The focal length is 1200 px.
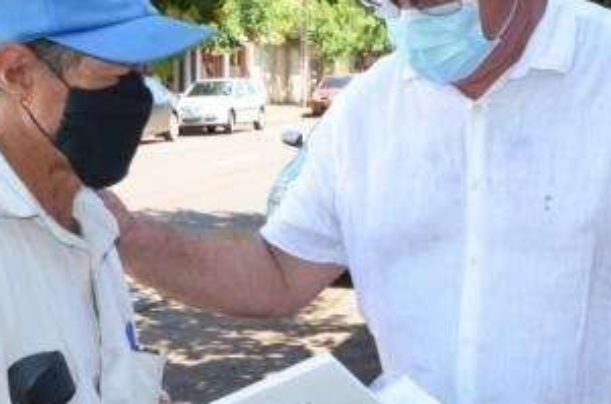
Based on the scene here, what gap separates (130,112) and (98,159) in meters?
0.12

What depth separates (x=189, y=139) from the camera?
30.9m

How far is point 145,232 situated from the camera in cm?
259

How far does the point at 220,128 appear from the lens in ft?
113

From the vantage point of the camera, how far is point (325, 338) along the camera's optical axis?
8.55 m

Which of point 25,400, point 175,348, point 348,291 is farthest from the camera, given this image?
point 348,291

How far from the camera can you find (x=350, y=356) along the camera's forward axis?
26.2ft

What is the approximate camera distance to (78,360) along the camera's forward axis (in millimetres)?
1886

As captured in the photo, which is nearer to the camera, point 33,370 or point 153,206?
point 33,370

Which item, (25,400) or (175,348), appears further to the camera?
(175,348)

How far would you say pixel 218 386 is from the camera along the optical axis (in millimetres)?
7173

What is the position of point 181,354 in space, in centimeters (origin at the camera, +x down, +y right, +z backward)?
(101, -82, -803)

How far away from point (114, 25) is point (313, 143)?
0.70 m

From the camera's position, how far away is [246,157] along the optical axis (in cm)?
2437

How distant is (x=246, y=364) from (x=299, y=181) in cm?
524

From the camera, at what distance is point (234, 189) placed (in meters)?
17.9

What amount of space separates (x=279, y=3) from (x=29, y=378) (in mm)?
46502

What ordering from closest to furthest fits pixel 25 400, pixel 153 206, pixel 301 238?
pixel 25 400 → pixel 301 238 → pixel 153 206

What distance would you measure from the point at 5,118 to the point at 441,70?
0.82 meters

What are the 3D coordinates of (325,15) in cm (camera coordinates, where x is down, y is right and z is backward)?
(-876, 97, -5678)

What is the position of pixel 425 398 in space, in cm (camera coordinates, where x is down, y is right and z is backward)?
(35, 21, -210)

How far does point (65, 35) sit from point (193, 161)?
845 inches

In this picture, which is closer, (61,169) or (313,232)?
(61,169)
